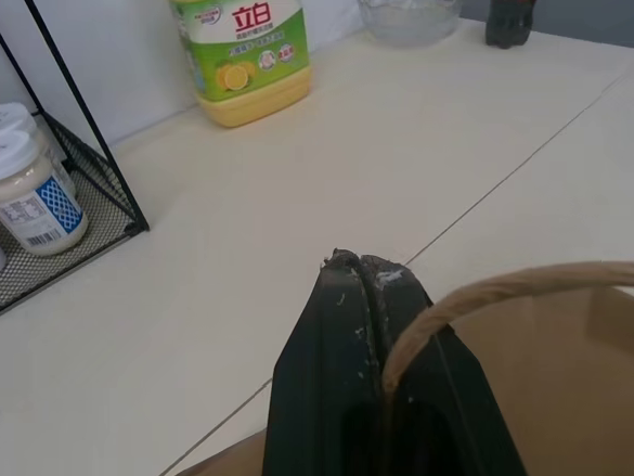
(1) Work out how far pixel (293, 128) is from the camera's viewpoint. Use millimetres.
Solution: 496
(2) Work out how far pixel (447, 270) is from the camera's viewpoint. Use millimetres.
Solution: 313
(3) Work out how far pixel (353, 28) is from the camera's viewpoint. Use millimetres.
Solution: 674
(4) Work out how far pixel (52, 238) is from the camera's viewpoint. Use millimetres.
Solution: 365
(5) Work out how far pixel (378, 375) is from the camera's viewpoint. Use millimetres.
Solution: 61
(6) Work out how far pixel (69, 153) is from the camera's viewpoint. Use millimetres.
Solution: 469
